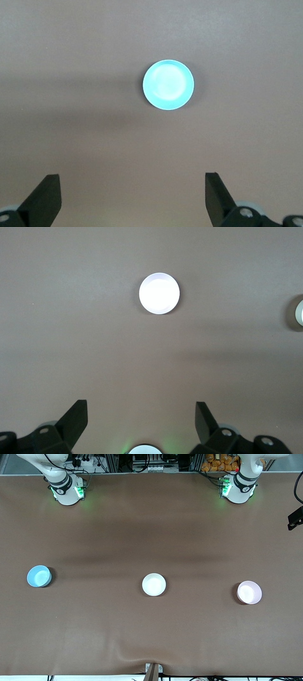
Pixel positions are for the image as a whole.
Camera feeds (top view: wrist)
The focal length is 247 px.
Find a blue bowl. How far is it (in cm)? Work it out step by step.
Position in the image: (167, 85)
Edge pixels: (142, 85), (194, 85)
Span in pixels = 194 - 142 = 52 px
True span: about 12.6 cm
Depth = focal length * true span / span in pixels = 247 * 12.6 / 52 = 59.8 cm
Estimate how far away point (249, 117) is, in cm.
63.4
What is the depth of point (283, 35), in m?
0.597
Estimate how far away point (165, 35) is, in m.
0.607
